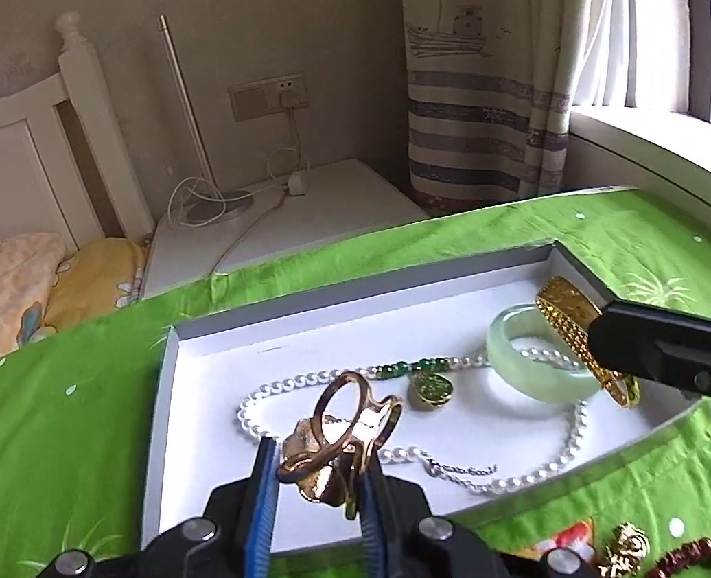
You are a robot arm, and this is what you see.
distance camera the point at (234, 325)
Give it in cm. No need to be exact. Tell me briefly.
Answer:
The camera is separated from the point at (234, 325) by 28 centimetres.
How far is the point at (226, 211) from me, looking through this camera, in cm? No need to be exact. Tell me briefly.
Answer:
From the lens, the point at (226, 211) is about 87 centimetres away.
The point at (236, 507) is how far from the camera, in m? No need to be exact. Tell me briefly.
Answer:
Seen from the camera, the point at (236, 507) lies at a depth of 0.08 metres.
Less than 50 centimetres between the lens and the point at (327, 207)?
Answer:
no
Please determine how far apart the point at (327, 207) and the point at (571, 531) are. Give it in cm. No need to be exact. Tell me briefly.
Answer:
The distance from the point at (327, 207) to the point at (571, 531) is 72 centimetres.
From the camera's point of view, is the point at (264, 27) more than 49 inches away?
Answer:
no
